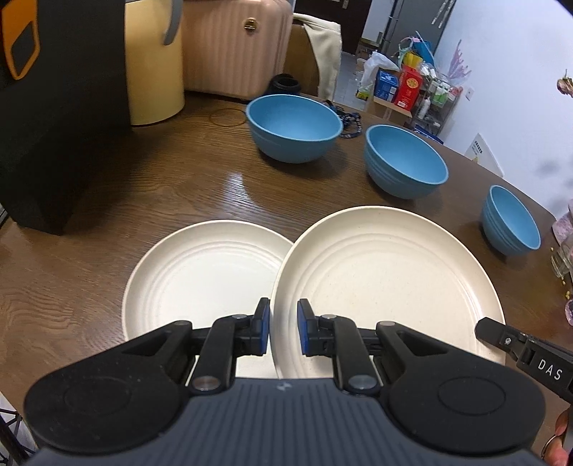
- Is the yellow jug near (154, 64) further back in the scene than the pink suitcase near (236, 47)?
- no
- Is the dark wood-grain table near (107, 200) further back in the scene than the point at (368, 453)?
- yes
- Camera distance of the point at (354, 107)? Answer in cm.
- 232.2 cm
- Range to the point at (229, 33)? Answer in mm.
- 391 mm
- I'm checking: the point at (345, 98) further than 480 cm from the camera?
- no
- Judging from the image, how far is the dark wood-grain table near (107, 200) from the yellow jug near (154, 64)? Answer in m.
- 0.248 m
